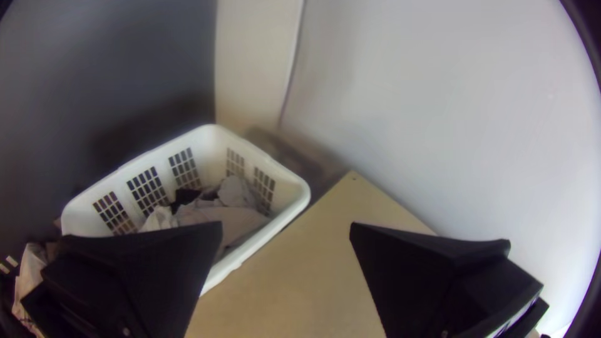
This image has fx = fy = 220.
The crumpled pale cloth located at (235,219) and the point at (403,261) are 44.8 cm apart.
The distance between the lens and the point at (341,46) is 53.8 cm.
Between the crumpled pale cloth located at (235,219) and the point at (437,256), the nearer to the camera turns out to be the point at (437,256).
